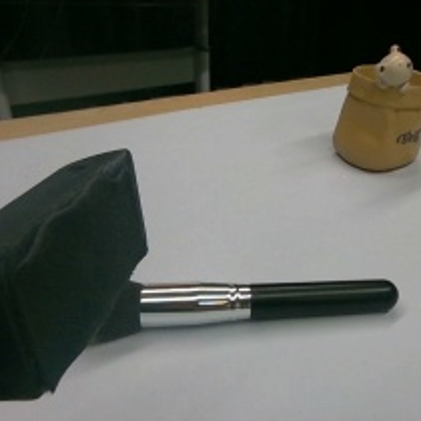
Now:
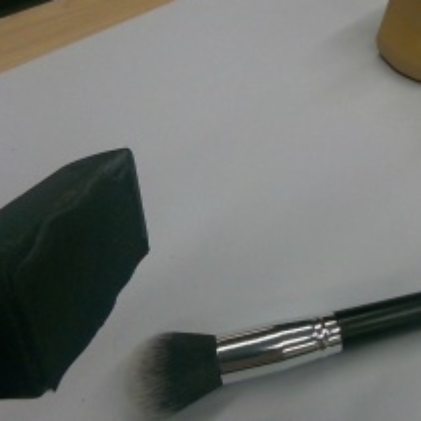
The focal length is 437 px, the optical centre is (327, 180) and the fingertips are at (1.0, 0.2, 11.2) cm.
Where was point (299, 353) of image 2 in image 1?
[212, 308]
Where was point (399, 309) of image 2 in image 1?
[307, 290]
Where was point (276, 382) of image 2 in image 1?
[189, 337]
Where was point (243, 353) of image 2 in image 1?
[164, 298]
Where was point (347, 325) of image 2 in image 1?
[258, 294]
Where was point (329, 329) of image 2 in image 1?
[242, 294]
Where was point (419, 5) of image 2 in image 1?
[360, 107]
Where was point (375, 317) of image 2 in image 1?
[284, 292]
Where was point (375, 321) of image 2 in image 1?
[284, 295]
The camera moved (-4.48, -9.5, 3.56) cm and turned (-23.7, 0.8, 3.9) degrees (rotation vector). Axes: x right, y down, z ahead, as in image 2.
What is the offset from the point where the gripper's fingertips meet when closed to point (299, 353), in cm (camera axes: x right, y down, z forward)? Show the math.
Same point in image 1: (212, 308)
Lens distortion: small
Without the rotation = (212, 308) rotated by (23.7, -0.8, -3.9) degrees = (212, 131)
Parallax in y = 131 - 353 = -222 px
Pixels from centre = 131 - 180 = -49 px
Depth = (focal length * move down - pixels from centre * move ahead) / parallax = (437 * (-9.5) - (-49) * 3.56) / (-222) = (-4151.5 - (-174.44)) / (-222) = -3977.06 / (-222) = 17.9 cm
Right of the camera = (x - centre x) * depth / focal length = (299 - 327) * 17.9 / 437 = -1.1 cm
Down from the camera = (y - centre y) * depth / focal length = (353 - 180) * 17.9 / 437 = 7.1 cm
From the fingertips = (right, down, depth) - fingertips = (-1.1, 7.1, 17.9) - (1.0, 0.2, 11.2) = (-2.1, 6.9, 6.7) cm
Between the fingers? no
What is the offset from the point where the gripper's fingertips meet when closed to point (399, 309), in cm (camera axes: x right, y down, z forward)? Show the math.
Same point in image 1: (307, 290)
Lens distortion: small
Without the rotation = (307, 290) rotated by (23.7, -0.8, -3.9) degrees = (302, 108)
Parallax in y = 108 - 309 = -201 px
Pixels from centre = 108 - 180 = -72 px
Depth = (focal length * move down - pixels from centre * move ahead) / parallax = (437 * (-9.5) - (-72) * 3.56) / (-201) = (-4151.5 - (-256.32)) / (-201) = -3895.18 / (-201) = 19.4 cm
Right of the camera = (x - centre x) * depth / focal length = (399 - 327) * 19.4 / 437 = 3.2 cm
Down from the camera = (y - centre y) * depth / focal length = (309 - 180) * 19.4 / 437 = 5.7 cm
From the fingertips = (right, down, depth) - fingertips = (3.2, 5.7, 19.4) - (1.0, 0.2, 11.2) = (2.2, 5.5, 8.2) cm
Between the fingers? no
